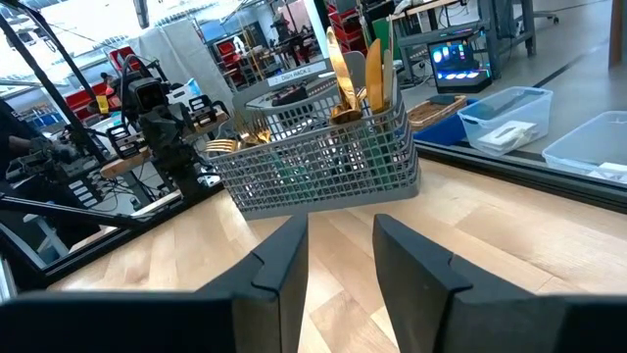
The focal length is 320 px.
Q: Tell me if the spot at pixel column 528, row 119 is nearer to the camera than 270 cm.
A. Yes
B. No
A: A. Yes
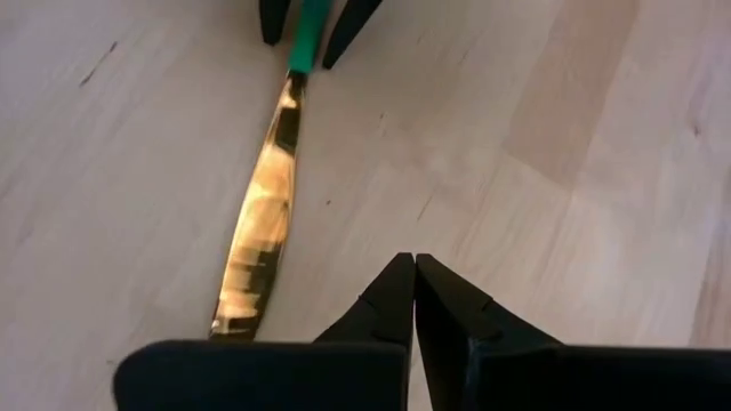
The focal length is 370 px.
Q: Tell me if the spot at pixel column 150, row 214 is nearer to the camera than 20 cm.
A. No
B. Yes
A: B. Yes
